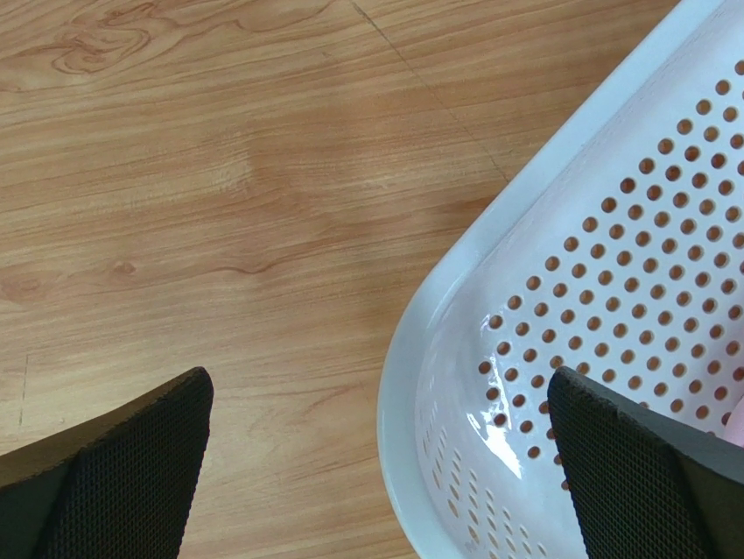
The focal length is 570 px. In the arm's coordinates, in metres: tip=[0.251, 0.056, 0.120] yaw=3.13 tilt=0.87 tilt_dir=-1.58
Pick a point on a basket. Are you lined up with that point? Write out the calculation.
Basket: pixel (612, 277)
Spot straight below the gripper: (383, 370)
Error right in the image ≈ 0.101 m
Error up in the image ≈ 0.032 m
Image right, in the arm's axes = (cos(yaw), sin(yaw)) = (cos(3.13), sin(3.13)) = (-1.000, 0.012)
Image up, in the arm's axes = (-sin(yaw), cos(yaw)) = (-0.012, -1.000)
Move = error right × image right + error up × image up = 0.101 × (-1.000, 0.012) + 0.032 × (-0.012, -1.000) = (-0.101, -0.031) m
Target = tip + move = (0.251, 0.056) + (-0.101, -0.031) = (0.150, 0.025) m
Length of the move = √((-0.101)² + (-0.031)²) = 0.106 m
Lined up (within 0.02 m)? 0.106 ≥ 0.02, so no
